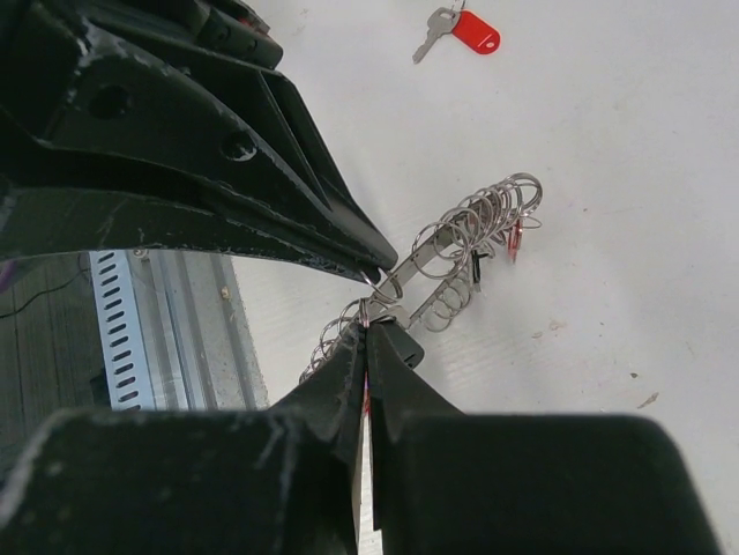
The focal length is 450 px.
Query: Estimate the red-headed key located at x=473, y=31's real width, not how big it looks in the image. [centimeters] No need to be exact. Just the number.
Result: 2
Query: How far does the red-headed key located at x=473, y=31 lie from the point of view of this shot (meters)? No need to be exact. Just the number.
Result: 0.35
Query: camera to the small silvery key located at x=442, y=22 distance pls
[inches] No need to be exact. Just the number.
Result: 14
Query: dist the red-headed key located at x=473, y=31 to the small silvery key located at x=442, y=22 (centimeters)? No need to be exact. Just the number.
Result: 3
